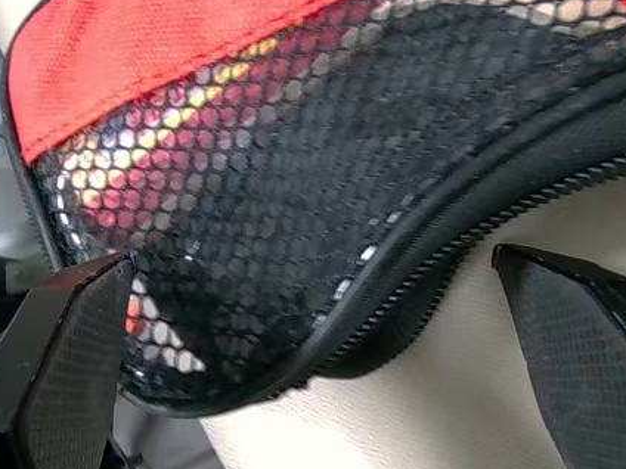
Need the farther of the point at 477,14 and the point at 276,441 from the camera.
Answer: the point at 276,441
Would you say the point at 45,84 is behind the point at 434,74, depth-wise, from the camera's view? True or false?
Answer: true
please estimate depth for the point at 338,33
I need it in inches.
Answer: roughly 4.0 inches
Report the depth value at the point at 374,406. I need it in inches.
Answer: roughly 4.6 inches
